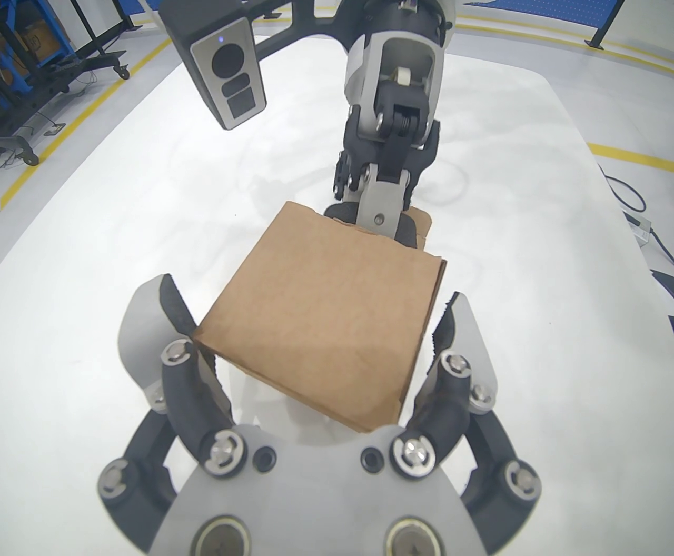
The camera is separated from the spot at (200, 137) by 11.4 in.
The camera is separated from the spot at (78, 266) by 8.1 in.
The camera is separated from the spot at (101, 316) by 7.3 in.
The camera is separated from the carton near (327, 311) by 4.0 in.
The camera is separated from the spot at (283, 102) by 12.7 in.
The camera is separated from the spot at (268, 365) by 3.6 in.
